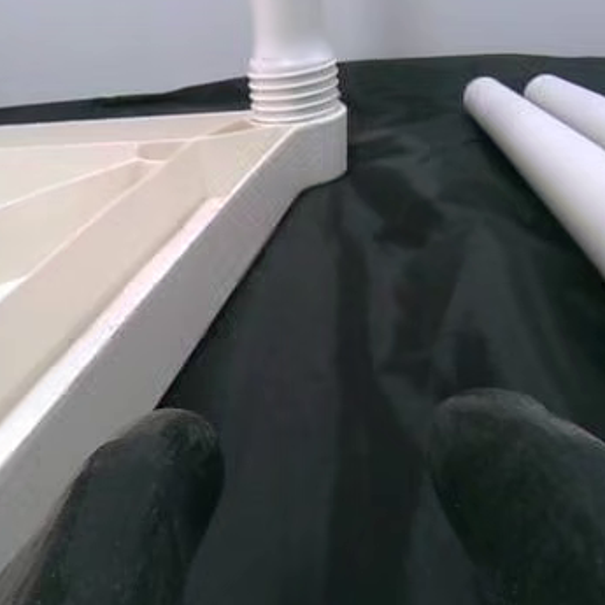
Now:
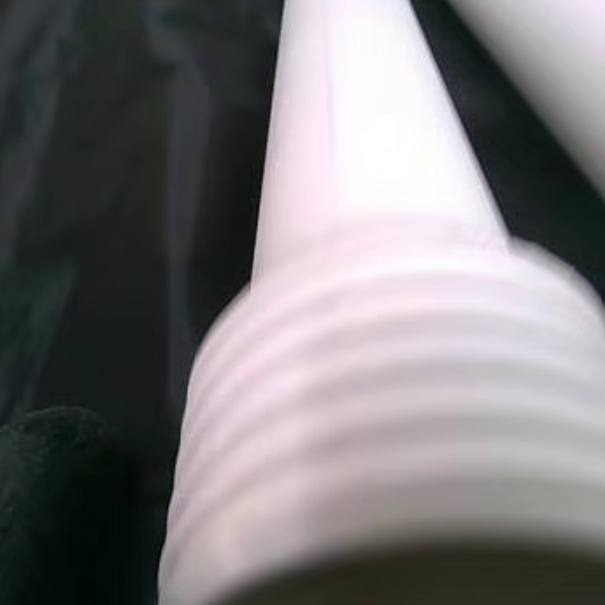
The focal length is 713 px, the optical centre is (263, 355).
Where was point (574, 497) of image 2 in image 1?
out of view
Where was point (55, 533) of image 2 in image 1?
on the gripper
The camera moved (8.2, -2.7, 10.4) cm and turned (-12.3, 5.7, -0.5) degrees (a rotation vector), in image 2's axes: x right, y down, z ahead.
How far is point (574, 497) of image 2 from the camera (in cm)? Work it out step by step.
Same point in image 1: out of view, so can't triangulate
Depth by eye ~ 5.8 cm
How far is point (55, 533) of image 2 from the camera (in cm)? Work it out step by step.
Same point in image 1: it moves with the camera, so can't triangulate
Depth by eye ~ 6.6 cm
